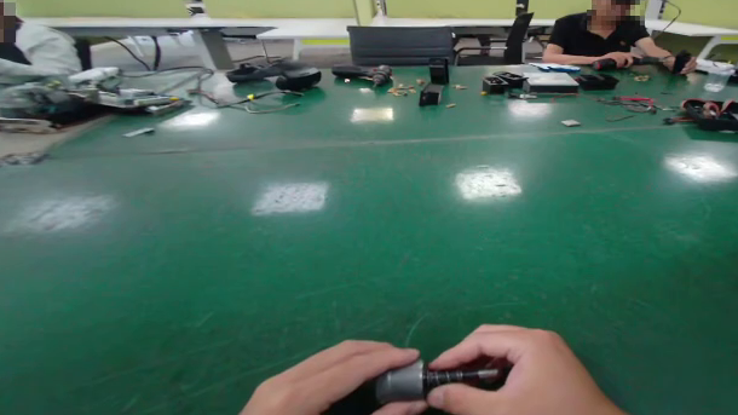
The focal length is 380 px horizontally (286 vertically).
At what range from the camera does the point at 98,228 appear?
62.4 centimetres

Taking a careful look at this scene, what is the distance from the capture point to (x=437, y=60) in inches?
42.87

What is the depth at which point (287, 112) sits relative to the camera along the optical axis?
3.350 ft

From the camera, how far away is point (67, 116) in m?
1.046

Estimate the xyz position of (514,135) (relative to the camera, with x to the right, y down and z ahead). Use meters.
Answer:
(0.304, -0.200, 0.735)

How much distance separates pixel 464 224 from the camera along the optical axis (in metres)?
0.506

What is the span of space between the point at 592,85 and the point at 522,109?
318 millimetres

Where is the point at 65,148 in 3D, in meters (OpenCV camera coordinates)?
(-0.564, -0.170, 0.914)

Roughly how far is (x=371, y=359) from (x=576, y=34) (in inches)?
70.78

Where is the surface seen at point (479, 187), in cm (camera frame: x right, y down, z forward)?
(17.3, -3.9, 57.5)

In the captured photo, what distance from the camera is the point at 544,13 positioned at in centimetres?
293.9

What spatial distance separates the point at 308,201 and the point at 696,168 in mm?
652

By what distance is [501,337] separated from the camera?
0.928ft

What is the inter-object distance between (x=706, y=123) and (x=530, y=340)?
2.748 feet

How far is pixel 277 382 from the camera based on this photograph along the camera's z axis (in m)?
0.280

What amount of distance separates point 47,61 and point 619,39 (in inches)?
97.59

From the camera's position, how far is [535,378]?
0.250m
